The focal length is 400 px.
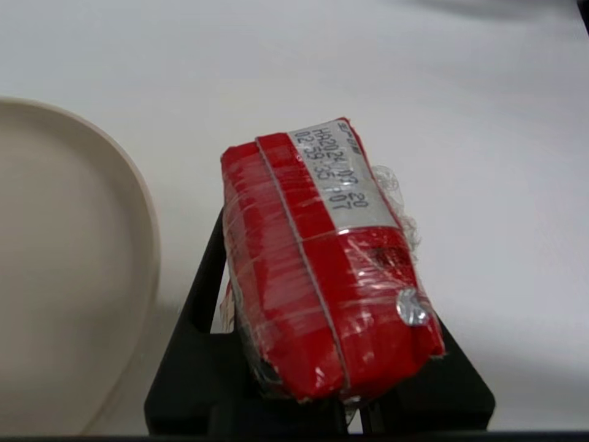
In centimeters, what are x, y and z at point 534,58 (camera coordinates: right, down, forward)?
(18.3, -12.4, 31.7)

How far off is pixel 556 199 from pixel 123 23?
1.088ft

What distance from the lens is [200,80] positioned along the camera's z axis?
10.98 inches

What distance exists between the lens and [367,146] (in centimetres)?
26.2

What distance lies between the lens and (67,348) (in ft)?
0.599

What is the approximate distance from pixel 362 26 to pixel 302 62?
6.7 cm

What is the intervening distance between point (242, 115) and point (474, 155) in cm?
15.5

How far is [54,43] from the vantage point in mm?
287

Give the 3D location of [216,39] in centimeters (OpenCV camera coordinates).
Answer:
(-6.0, -13.9, 30.1)

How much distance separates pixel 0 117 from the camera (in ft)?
0.741

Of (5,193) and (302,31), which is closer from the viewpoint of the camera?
(5,193)

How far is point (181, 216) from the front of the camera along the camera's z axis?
0.739 feet

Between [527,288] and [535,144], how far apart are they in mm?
107

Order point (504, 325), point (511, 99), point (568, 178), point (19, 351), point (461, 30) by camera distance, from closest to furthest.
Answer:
point (19, 351), point (504, 325), point (568, 178), point (511, 99), point (461, 30)

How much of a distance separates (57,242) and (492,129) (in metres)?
0.284

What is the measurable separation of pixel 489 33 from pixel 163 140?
0.270m

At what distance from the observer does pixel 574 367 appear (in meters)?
0.205

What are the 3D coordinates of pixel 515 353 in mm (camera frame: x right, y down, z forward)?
(110, 67, 205)

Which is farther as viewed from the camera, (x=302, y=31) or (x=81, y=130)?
(x=302, y=31)

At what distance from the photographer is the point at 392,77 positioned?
0.969 ft

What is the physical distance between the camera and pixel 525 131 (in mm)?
279

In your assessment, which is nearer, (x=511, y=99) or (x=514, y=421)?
(x=514, y=421)

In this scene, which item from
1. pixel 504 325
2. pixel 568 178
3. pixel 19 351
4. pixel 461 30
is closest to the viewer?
pixel 19 351
